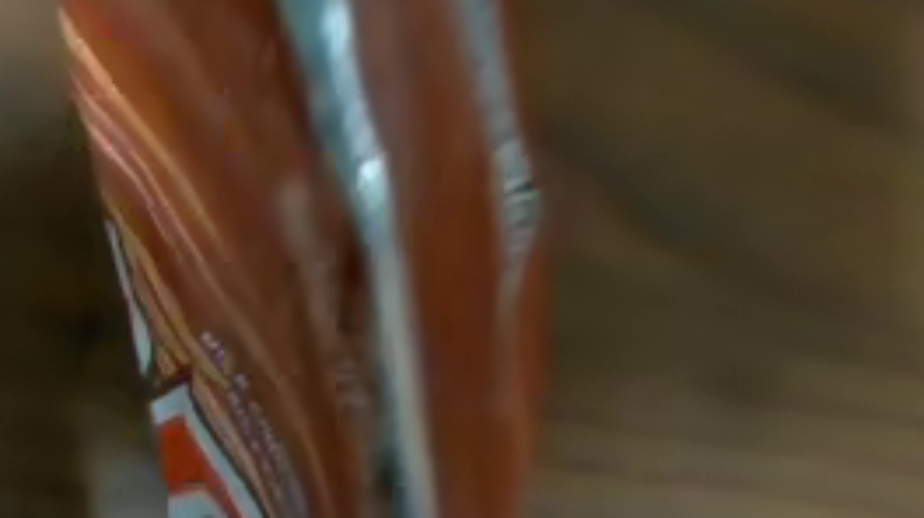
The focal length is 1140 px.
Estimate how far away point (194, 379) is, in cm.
9.2
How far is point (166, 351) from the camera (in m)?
0.093
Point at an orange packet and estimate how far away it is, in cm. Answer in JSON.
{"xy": [281, 369], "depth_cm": 9.0}
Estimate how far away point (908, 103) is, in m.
0.121
